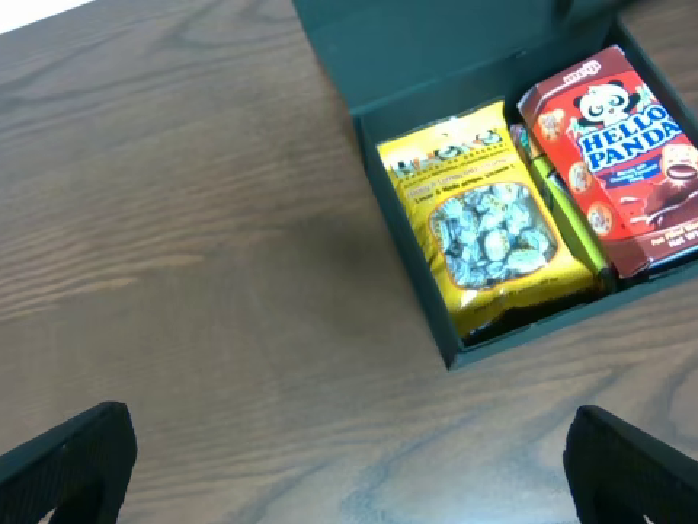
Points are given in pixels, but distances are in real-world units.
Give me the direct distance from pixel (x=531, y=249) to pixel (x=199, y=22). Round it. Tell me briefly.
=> About 0.40 metres, straight-line.
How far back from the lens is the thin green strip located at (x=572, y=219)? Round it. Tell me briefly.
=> Its depth is about 0.32 metres.
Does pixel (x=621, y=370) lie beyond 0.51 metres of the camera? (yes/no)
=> no
